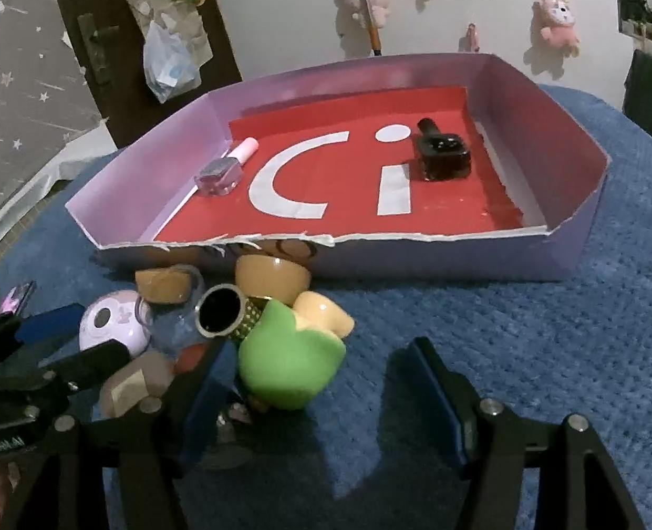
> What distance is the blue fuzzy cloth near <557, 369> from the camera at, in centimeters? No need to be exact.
10 cm
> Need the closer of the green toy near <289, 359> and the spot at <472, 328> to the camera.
The green toy near <289, 359>
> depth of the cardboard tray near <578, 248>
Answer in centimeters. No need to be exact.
11 cm
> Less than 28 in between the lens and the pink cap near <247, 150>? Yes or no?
Yes
